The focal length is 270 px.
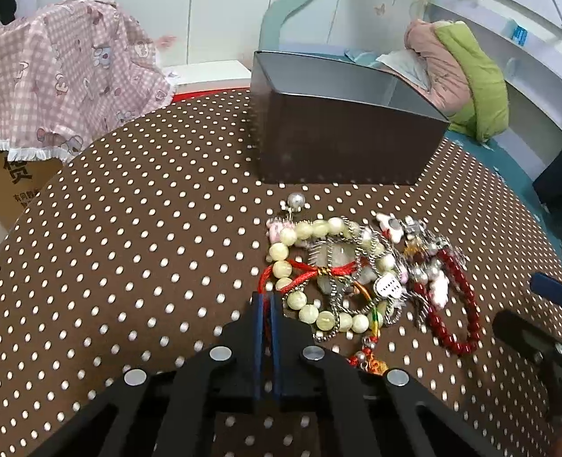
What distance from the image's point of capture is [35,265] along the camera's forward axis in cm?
11.5

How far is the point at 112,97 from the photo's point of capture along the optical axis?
0.77m

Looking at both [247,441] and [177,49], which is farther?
[177,49]

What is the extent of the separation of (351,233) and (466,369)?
0.12 meters

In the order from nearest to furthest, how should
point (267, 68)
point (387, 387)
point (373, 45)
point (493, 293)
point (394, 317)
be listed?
point (387, 387) → point (394, 317) → point (493, 293) → point (267, 68) → point (373, 45)

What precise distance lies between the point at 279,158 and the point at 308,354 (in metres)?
0.13

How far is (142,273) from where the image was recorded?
0.428ft

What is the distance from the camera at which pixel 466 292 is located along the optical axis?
149 millimetres

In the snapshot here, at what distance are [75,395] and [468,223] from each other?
12.02 inches

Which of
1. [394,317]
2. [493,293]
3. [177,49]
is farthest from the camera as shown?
[177,49]

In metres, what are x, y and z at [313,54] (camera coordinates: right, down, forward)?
(0.199, -0.999, 1.329)

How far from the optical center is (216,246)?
0.15 metres

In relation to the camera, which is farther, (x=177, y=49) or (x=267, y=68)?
(x=177, y=49)

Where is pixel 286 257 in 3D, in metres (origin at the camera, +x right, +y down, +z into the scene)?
(0.003, 0.016, 0.150)

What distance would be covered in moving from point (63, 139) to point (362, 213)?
68.1cm

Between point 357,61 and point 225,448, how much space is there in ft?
5.71

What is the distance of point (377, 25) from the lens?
127.5 centimetres

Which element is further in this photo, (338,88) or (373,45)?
(373,45)

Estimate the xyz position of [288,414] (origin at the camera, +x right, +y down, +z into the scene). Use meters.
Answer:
(0.005, 0.082, 0.100)

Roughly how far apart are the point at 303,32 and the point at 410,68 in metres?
0.61

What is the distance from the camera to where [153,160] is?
187 mm

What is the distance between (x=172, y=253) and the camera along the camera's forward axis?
5.57 inches

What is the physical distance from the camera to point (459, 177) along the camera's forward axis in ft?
0.83
